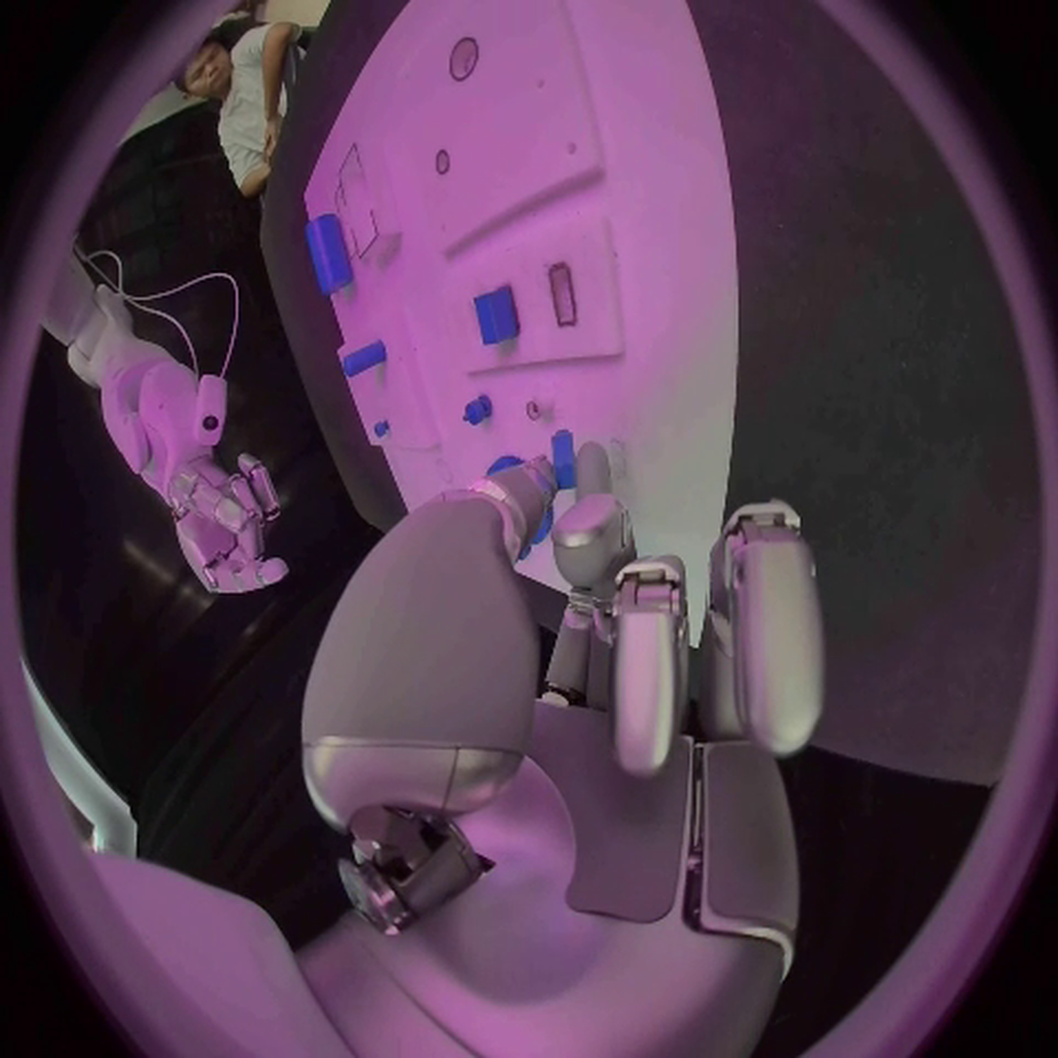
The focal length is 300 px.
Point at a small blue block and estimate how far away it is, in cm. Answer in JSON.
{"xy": [497, 318], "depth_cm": 14.0}
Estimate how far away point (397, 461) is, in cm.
35.1
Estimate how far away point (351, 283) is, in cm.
22.8
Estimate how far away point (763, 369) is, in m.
0.098
